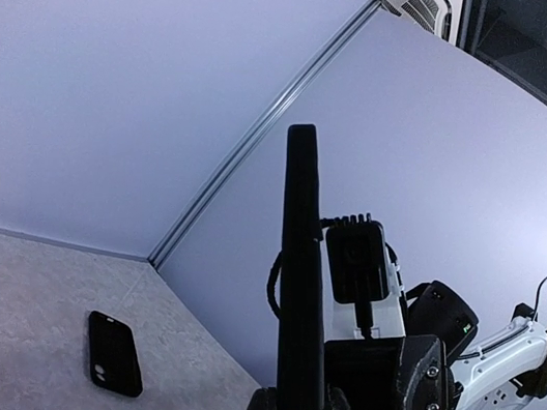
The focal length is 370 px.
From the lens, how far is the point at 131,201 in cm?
74.8

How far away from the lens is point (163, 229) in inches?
35.41

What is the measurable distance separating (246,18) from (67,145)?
413mm

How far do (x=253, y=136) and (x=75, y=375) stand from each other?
698 mm

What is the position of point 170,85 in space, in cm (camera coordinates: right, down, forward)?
(-19.4, -22.4, 64.4)

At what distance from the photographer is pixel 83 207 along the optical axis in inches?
25.67

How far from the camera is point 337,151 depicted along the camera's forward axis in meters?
0.85

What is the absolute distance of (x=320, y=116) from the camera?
89.3 cm

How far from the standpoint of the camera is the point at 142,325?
596 mm

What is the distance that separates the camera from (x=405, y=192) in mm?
776

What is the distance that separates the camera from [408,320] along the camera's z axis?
0.27 m

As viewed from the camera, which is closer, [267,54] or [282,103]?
[267,54]

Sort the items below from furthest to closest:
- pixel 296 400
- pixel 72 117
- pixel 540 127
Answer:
pixel 540 127 > pixel 72 117 > pixel 296 400

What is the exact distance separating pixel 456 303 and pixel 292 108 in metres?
0.73

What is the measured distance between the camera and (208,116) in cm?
77.7

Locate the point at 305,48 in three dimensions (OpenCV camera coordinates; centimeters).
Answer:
(7.6, -39.6, 86.4)

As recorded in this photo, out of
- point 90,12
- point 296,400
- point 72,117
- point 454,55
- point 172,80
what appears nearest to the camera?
point 296,400

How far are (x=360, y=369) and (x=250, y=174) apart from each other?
0.75 m

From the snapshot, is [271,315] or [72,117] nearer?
[72,117]

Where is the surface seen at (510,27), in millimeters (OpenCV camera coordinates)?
(2255, -1762, 2738)

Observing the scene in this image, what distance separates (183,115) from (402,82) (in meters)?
0.53

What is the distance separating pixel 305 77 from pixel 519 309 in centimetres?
74.2

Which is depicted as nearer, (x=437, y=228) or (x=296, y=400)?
(x=296, y=400)
